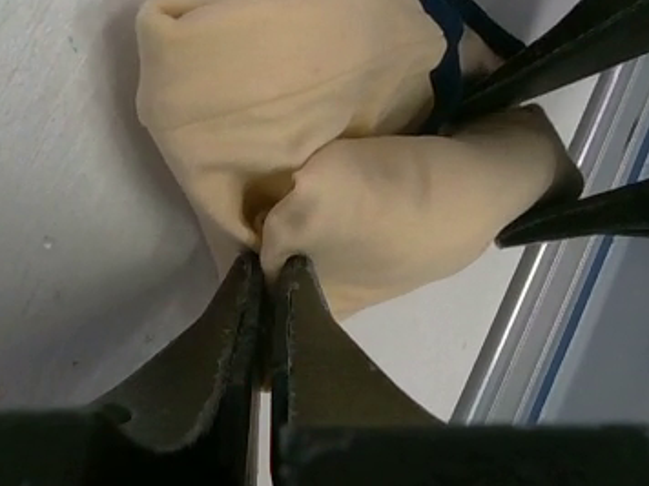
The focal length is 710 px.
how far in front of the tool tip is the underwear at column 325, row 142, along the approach About 0.6 in along the axis.
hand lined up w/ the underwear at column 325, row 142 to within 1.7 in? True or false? True.
